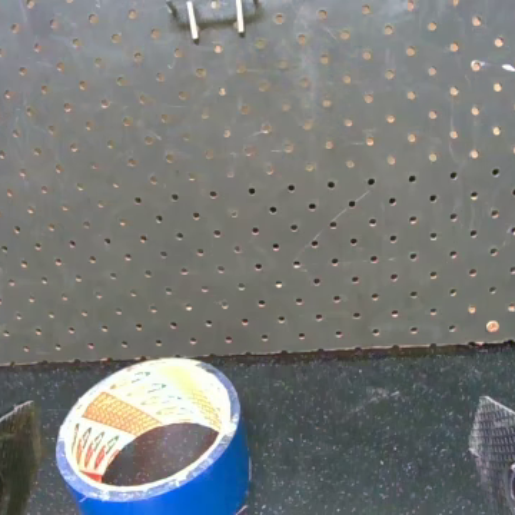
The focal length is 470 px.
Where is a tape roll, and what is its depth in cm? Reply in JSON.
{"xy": [152, 455], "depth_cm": 27.5}
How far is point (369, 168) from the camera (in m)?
0.298
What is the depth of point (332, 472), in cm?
25.1
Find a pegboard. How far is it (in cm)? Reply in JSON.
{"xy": [381, 173], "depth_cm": 29.8}
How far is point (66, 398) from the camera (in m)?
0.326
